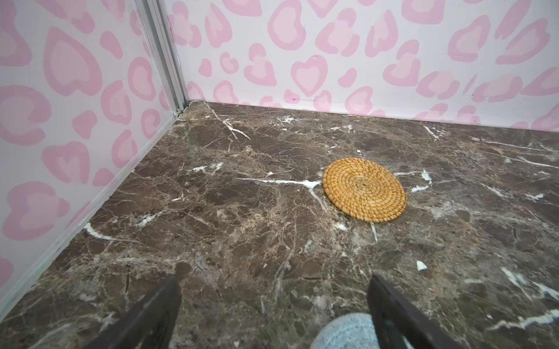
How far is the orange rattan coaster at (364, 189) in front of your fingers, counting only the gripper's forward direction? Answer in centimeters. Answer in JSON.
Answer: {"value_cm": 16.0}
